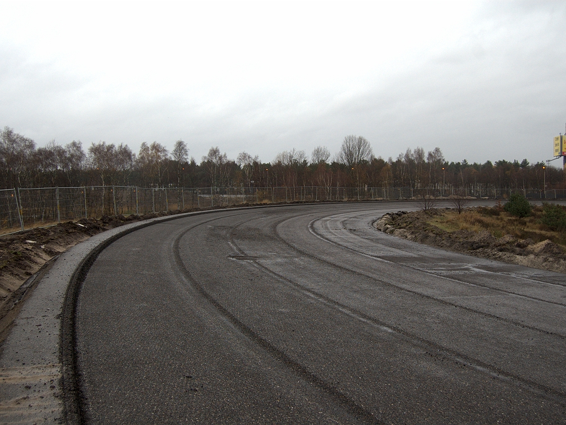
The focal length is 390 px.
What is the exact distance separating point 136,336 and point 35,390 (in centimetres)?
147

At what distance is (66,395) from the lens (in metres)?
3.58

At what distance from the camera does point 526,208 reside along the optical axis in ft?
114

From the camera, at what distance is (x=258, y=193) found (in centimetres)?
5107

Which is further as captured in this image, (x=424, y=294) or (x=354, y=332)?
(x=424, y=294)

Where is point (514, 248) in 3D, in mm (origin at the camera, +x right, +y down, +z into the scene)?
(7666, 1196, 12760)

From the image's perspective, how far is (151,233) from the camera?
17183 millimetres

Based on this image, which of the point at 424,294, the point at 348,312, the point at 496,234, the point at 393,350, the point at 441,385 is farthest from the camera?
the point at 496,234

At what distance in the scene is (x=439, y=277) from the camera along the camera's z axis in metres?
9.31

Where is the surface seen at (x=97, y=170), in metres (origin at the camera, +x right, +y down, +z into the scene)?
(-32.72, -7.35, 68.89)

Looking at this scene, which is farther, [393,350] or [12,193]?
[12,193]

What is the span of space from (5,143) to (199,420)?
65.6m

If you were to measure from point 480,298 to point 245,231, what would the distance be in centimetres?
1261

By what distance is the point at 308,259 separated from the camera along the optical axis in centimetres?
1161

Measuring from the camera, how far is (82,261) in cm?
1024

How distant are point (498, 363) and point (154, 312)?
15.8ft

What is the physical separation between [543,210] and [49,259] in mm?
35362

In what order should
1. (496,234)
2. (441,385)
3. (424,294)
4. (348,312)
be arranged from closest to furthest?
1. (441,385)
2. (348,312)
3. (424,294)
4. (496,234)

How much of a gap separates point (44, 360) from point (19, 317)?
198cm

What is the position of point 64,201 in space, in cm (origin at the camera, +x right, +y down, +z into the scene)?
(-1122, -56, 2005)

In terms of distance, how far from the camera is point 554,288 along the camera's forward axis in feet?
26.9

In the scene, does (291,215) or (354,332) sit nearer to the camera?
(354,332)

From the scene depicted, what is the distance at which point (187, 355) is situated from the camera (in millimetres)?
4546
